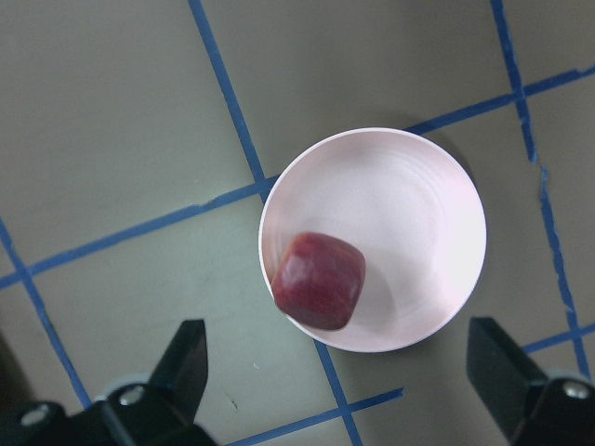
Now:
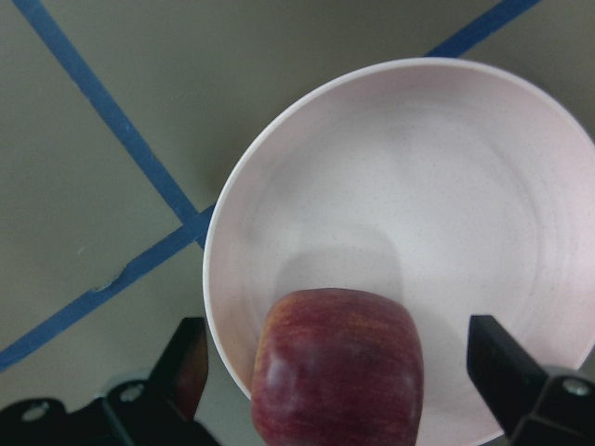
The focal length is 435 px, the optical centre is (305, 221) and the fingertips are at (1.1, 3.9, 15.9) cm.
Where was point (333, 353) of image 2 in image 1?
[322, 259]
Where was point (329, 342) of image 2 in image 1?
[321, 253]
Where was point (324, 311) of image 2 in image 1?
[321, 241]
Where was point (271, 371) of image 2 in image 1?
[290, 261]
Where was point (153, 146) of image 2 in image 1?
[252, 136]
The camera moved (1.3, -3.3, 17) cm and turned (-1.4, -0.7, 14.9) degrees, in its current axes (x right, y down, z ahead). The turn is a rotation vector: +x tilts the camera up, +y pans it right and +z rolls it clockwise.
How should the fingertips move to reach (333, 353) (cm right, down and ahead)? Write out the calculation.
Same point in image 1: (322, 259)
Lens distortion: small
Without the rotation = (322, 259) rotated by (1.4, 0.7, -14.9) degrees = (335, 242)
Disparity in y = 242 − 353 = -111 px
Pixels from centre = 242 − 221 = 21 px
Depth = (focal length × move down − pixels from centre × move ahead) ÷ disparity = (435 × (-3.3) − 21 × 17) ÷ (-111) = (-1435.5 − 357) ÷ (-111) = -1792.5 ÷ (-111) = 16.1 cm
Right of the camera = (x − centre x) × depth ÷ focal length = (333 − 305) × 16.1 ÷ 435 = 1.0 cm
Down from the camera = (y − centre y) × depth ÷ focal length = (353 − 221) × 16.1 ÷ 435 = 4.9 cm
From the fingertips = (right, down, depth) − fingertips = (1.0, 4.9, 16.1) − (1.1, 3.9, 15.9) = (-0.1, 1.0, 0.2) cm
Is that point where the fingertips would close? maybe
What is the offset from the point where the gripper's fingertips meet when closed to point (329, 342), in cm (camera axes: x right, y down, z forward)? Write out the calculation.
Same point in image 1: (321, 253)
Lens distortion: small
Without the rotation = (321, 253) rotated by (1.4, 0.7, -14.9) degrees = (333, 237)
Disparity in y = 237 − 342 = -105 px
Pixels from centre = 237 − 221 = 16 px
Depth = (focal length × move down − pixels from centre × move ahead) ÷ disparity = (435 × (-3.3) − 16 × 17) ÷ (-105) = (-1435.5 − 272) ÷ (-105) = -1707.5 ÷ (-105) = 16.3 cm
Right of the camera = (x − centre x) × depth ÷ focal length = (329 − 305) × 16.3 ÷ 435 = 0.9 cm
Down from the camera = (y − centre y) × depth ÷ focal length = (342 − 221) × 16.3 ÷ 435 = 4.5 cm
From the fingertips = (right, down, depth) − fingertips = (0.9, 4.5, 16.3) − (1.1, 3.9, 15.9) = (-0.2, 0.6, 0.4) cm
Is that point where the fingertips would close? yes
